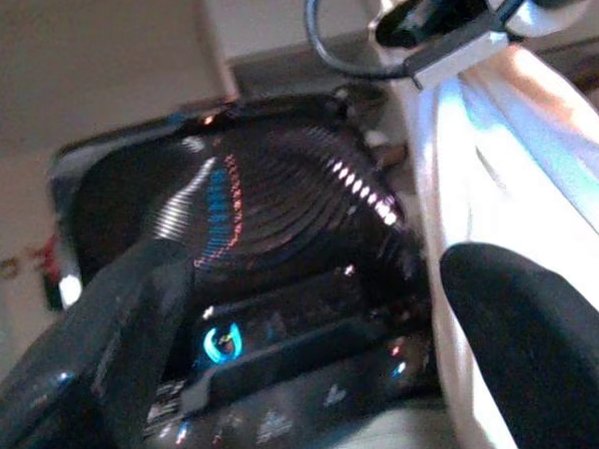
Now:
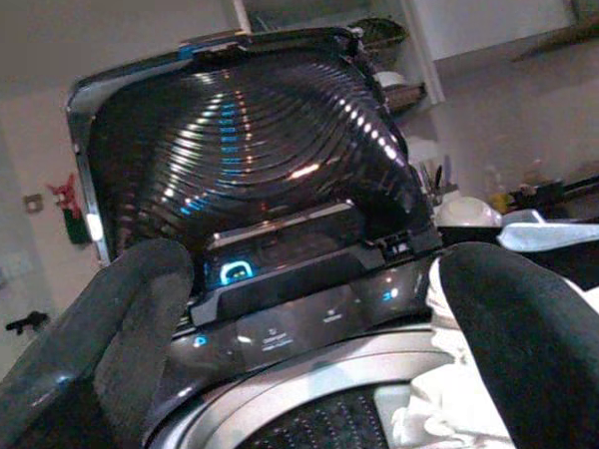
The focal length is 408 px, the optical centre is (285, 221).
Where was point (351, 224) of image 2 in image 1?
[351, 291]
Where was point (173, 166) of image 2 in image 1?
[158, 235]
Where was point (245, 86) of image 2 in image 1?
[236, 151]
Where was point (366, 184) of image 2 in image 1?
[367, 250]
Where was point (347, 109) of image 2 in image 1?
[343, 173]
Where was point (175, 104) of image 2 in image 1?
[163, 170]
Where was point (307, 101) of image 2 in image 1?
[302, 166]
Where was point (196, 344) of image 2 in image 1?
[184, 434]
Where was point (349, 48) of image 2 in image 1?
[340, 113]
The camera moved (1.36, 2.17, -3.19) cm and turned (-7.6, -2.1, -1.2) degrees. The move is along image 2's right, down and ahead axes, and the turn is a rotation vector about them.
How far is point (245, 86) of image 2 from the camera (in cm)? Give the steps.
Match in image 1: (236, 151)
Lens distortion: small
Corrected for the turn = (236, 151) rotated by (7.6, 2.1, 1.2) degrees = (252, 93)
Parallax in x = 252 - 245 = 7 px, too small to triangulate
Depth by eye ≈ 60.3 cm
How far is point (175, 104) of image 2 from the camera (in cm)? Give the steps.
Match in image 1: (163, 170)
Lens distortion: small
Corrected for the turn = (163, 170) rotated by (7.6, 2.1, 1.2) degrees = (178, 112)
Parallax in y = 112 - 104 = 8 px, too small to triangulate
Depth by eye ≈ 59.2 cm
